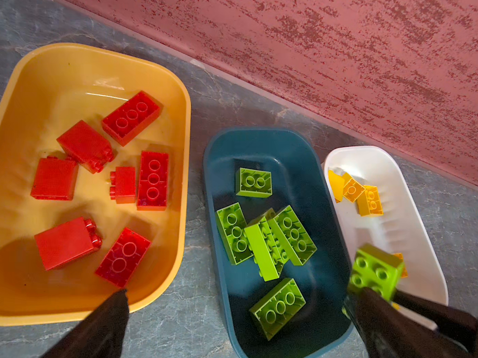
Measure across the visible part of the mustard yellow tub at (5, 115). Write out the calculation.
Physical size ≈ 24.6 cm
Edges: (46, 323), (113, 51)
Size in pixels = √((113 - 46)² + (323 - 51)²) = 280 px
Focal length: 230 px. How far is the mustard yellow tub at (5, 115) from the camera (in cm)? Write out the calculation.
Depth = focal length × physical size / size in pixels = 230 × 24.6 / 280 = 20.2 cm
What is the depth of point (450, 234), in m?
0.48
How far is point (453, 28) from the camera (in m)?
0.30
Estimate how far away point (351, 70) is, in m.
0.38
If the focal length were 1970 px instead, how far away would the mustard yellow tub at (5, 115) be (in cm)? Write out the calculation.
Depth = focal length × physical size / size in pixels = 1970 × 24.6 / 280 = 173.1 cm
